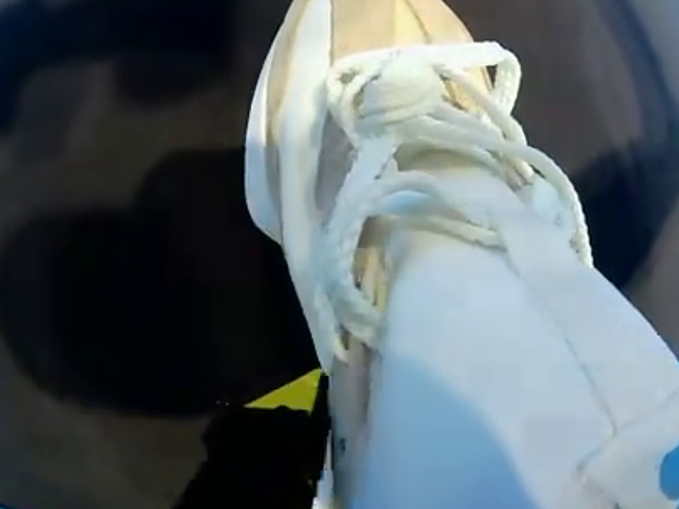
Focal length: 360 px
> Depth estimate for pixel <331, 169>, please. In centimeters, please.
9.5 cm
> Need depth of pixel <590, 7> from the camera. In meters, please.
0.195 m
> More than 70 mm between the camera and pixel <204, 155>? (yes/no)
yes
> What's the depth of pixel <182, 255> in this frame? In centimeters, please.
15.3 cm
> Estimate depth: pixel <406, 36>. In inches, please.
3.7 in
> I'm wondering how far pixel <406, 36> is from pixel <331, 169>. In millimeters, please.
49 mm
